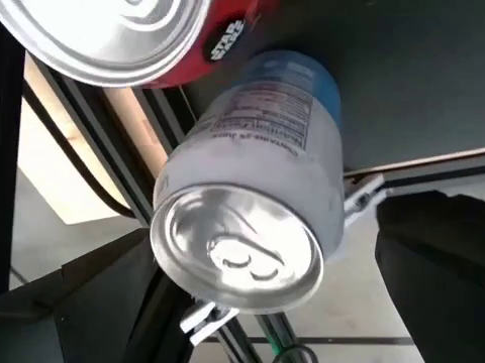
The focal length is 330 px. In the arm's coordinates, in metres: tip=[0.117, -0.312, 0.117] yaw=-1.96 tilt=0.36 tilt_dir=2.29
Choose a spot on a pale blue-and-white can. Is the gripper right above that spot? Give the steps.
Pale blue-and-white can: at (256, 192)
Spot straight below the gripper: (264, 241)
Offset right in the image ≈ -0.003 m
Offset up in the image ≈ 0.025 m
Image right, in the arm's axes = (cos(yaw), sin(yaw)) = (cos(-1.96), sin(-1.96)) = (-0.379, -0.925)
Image up, in the arm's axes = (-sin(yaw), cos(yaw)) = (0.925, -0.379)
Move = offset right × image right + offset up × image up = -0.003 × (-0.379, -0.925) + 0.025 × (0.925, -0.379) = (0.024, -0.007) m
Target = tip + move = (0.117, -0.312) + (0.024, -0.007) = (0.141, -0.319) m
Length of the move = √(0.024² + (-0.007)²) = 0.025 m
Lined up (within 0.02 m)? 0.025 ≥ 0.02, so no
